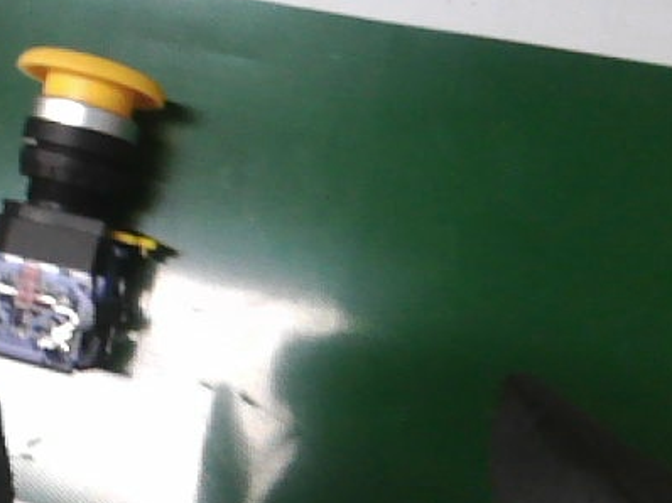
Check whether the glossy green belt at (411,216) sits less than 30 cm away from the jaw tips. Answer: Yes
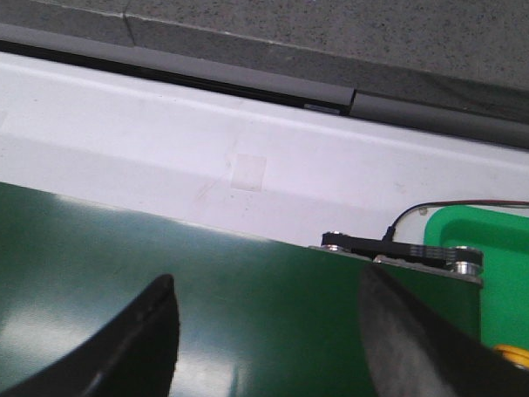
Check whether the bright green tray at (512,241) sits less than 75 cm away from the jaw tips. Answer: Yes
